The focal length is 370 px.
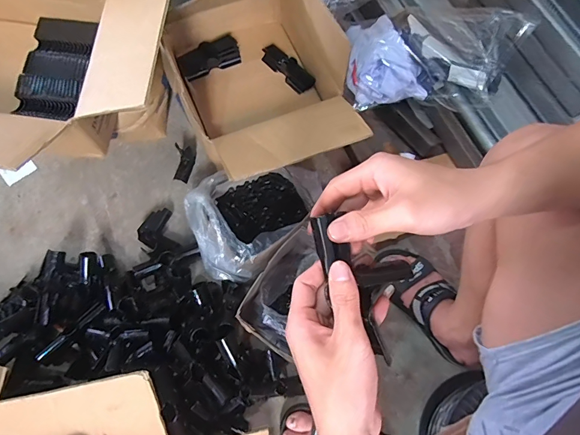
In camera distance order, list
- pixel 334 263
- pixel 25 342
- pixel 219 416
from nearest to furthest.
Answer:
1. pixel 334 263
2. pixel 219 416
3. pixel 25 342

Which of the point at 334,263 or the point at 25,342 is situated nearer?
the point at 334,263

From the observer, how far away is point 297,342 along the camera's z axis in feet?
0.975

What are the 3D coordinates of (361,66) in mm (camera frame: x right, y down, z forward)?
(147, -312, 775)

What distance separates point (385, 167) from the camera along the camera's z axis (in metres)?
0.304

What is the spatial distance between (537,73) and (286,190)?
632mm

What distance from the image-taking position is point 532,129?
414 millimetres

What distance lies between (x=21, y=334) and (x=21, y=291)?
0.078m

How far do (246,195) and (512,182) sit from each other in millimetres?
543

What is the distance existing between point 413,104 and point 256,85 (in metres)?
0.354

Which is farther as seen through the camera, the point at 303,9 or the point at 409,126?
the point at 409,126

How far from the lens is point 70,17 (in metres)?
0.713

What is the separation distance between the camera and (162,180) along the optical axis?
80.1 centimetres

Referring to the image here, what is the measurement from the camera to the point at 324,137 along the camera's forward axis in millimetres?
654

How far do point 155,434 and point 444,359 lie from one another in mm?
521

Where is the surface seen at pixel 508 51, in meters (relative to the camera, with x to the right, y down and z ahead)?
(0.493, -0.375, 0.852)

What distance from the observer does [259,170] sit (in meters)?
0.616

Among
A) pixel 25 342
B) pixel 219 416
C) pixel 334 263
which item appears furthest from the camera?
pixel 25 342

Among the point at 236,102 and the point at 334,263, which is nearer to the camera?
the point at 334,263

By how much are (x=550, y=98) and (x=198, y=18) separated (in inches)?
31.30

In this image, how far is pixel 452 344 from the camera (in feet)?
2.157

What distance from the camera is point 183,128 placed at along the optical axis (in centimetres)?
85.5

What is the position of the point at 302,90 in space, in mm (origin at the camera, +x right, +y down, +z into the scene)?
(27, -279, 823)
